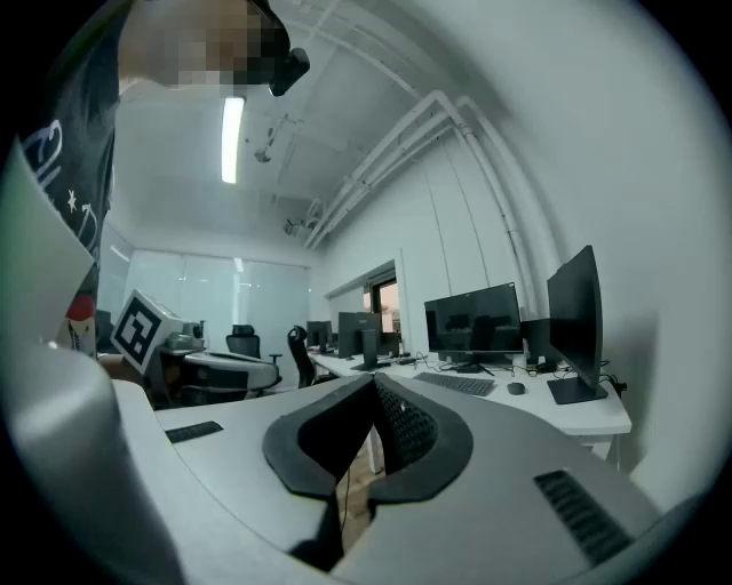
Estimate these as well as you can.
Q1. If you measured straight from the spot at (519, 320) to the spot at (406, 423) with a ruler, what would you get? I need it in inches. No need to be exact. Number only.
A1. 38

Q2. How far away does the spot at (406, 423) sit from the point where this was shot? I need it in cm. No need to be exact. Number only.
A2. 7

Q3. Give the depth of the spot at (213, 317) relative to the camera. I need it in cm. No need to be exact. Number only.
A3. 243

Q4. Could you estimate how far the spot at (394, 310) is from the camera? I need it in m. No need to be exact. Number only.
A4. 2.26

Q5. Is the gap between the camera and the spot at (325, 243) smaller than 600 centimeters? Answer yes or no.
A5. Yes

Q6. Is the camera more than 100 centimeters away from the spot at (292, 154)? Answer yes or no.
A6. Yes

